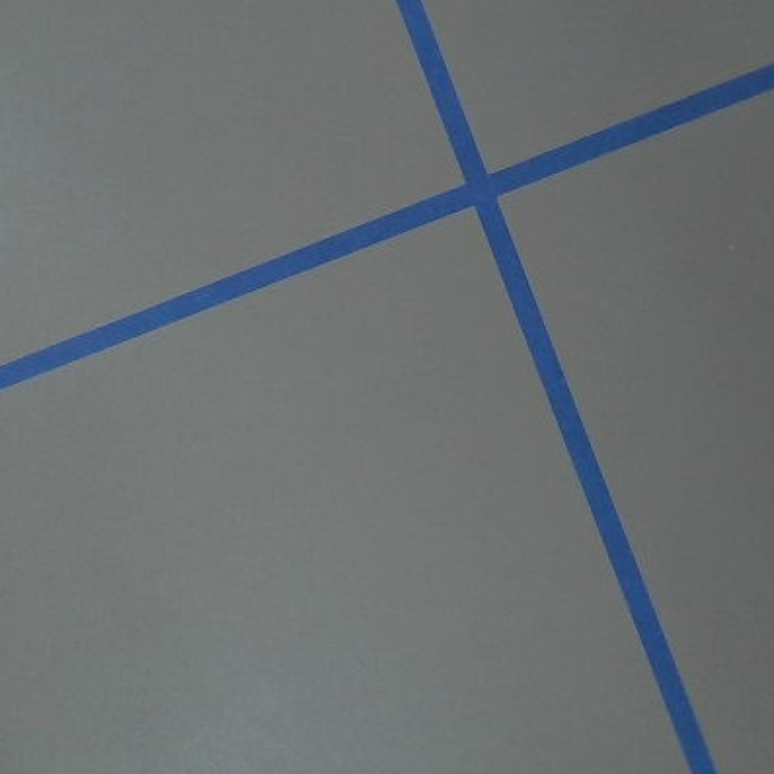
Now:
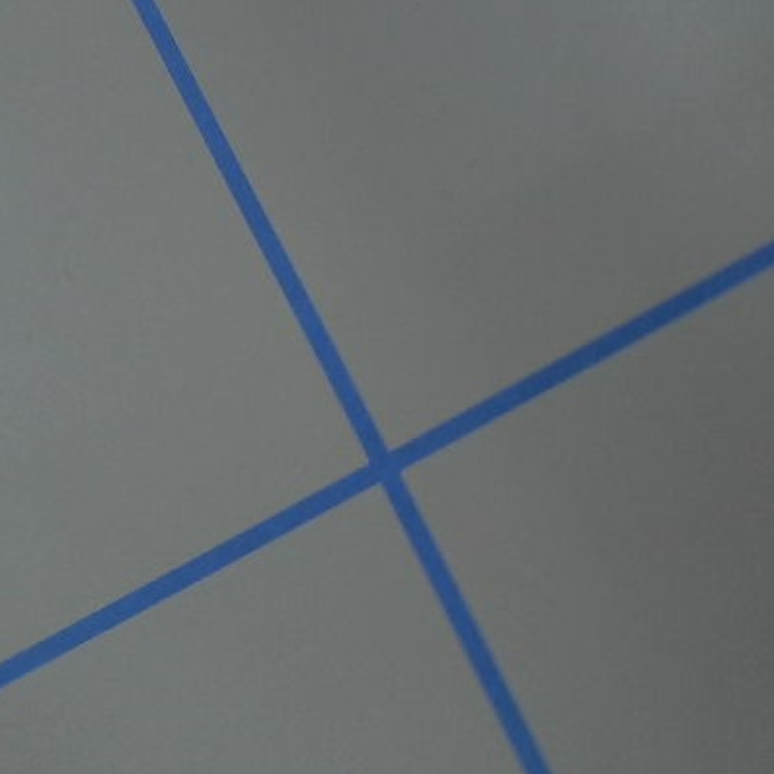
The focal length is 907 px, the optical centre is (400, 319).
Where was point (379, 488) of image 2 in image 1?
[472, 211]
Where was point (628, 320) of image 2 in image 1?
[768, 64]
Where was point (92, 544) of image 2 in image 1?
[166, 234]
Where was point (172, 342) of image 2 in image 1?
[267, 29]
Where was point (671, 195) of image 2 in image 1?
out of view
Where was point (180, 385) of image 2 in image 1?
[271, 77]
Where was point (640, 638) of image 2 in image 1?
[722, 394]
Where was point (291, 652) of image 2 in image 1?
[362, 365]
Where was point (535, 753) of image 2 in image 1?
[597, 491]
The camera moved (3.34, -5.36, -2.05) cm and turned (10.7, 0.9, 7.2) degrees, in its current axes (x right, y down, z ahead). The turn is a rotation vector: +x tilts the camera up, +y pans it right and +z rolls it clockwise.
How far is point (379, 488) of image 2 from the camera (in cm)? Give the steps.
Match in image 1: (472, 211)
Lens distortion: small
Without the rotation = (472, 211) rotated by (-10.7, -0.9, -7.2) degrees = (454, 373)
Disparity in y = 373 - 488 = -115 px
Pixels from centre = 373 - 319 = 54 px
Depth = (focal length * move down - pixels from centre * move ahead) / disparity = (907 * (-5.36) - 54 * (-2.05)) / (-115) = (-4861.52 - (-110.7)) / (-115) = -4750.82 / (-115) = 41.3 cm
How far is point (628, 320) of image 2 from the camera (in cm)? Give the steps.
Match in image 1: (768, 64)
Lens distortion: small
Without the rotation = (768, 64) rotated by (-10.7, -0.9, -7.2) degrees = (715, 199)
Disparity in y = 199 - 320 = -121 px
Pixels from centre = 199 - 319 = -120 px
Depth = (focal length * move down - pixels from centre * move ahead) / disparity = (907 * (-5.36) - (-120) * (-2.05)) / (-121) = (-4861.52 - 246) / (-121) = -5107.52 / (-121) = 42.2 cm
